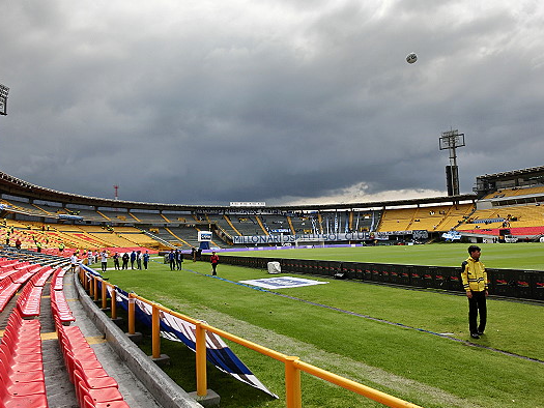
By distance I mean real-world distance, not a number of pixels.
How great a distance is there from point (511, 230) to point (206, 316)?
67097 millimetres

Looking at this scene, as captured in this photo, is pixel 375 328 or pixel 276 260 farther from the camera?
pixel 276 260

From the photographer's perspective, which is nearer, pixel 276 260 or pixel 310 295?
pixel 310 295

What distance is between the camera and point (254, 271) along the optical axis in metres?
24.0

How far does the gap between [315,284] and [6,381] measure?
14.0 m

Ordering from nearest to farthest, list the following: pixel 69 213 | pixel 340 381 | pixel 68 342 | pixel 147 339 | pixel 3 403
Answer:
pixel 340 381, pixel 3 403, pixel 68 342, pixel 147 339, pixel 69 213

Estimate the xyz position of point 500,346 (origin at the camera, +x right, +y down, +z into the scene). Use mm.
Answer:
(4440, 2774, 6930)

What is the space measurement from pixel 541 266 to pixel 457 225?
6468 centimetres

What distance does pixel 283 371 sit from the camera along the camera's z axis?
547cm

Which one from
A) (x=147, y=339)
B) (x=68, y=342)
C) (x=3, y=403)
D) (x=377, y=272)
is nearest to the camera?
(x=3, y=403)

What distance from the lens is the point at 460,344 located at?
279 inches

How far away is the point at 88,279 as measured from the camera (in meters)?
13.1

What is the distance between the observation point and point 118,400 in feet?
11.8

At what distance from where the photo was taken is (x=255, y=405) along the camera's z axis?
13.8ft

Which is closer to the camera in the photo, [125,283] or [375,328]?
[375,328]

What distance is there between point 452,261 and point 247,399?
2446 cm

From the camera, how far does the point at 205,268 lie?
2711cm

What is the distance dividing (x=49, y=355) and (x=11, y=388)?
2743mm

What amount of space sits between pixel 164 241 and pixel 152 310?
2630 inches

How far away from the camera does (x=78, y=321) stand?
880 cm

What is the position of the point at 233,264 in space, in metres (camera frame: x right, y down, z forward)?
(-3.33, 5.28, 30.55)

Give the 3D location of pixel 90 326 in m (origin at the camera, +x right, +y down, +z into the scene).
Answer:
(-4.30, 2.92, 8.31)

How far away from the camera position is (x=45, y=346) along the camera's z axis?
661 cm
